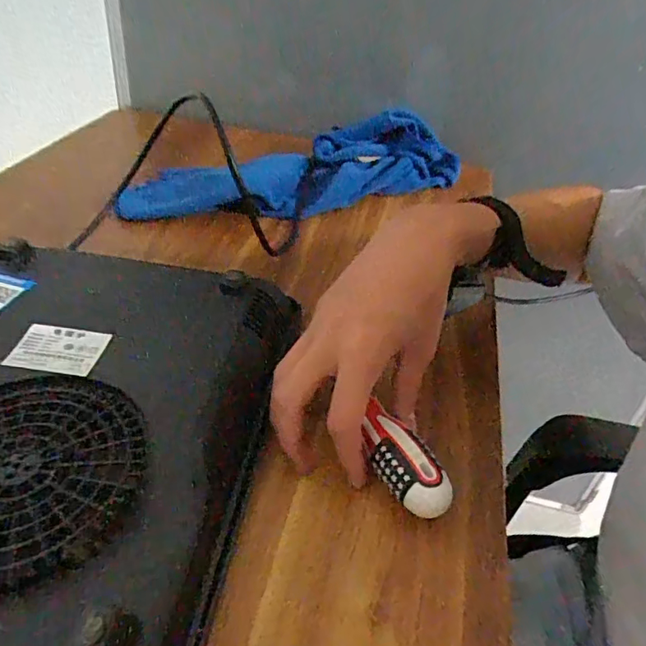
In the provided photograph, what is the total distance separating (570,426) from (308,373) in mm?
332

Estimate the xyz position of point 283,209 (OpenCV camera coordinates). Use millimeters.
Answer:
(-45, -130, 582)

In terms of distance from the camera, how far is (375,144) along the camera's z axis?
0.657 meters

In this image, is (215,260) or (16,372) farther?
(215,260)

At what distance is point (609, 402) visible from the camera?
92.3 centimetres

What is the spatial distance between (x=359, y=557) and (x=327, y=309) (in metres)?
0.150

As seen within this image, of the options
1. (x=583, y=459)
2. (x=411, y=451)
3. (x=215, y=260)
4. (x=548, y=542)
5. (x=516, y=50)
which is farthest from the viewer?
(x=516, y=50)

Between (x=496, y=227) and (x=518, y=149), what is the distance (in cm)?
42.8

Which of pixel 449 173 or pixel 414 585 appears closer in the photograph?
pixel 414 585

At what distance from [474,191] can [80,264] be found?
20.74 inches

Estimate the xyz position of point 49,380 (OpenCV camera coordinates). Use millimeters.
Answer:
(-168, 36, 313)

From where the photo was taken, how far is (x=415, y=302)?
13.14 inches

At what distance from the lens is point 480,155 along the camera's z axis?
2.307 feet

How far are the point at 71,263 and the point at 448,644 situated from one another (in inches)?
14.58

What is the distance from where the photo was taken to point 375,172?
0.641m

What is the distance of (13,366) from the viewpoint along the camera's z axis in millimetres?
321

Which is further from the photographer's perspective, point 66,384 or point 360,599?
point 66,384

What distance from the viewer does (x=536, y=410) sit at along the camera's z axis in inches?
36.86

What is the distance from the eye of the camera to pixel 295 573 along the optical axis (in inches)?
11.30

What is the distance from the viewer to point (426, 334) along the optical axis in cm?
33.6

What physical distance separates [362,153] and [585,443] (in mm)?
421

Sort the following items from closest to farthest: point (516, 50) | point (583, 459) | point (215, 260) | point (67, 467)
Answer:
point (67, 467)
point (583, 459)
point (215, 260)
point (516, 50)

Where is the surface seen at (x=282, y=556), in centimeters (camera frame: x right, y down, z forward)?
(-2.3, 13.4, 29.2)
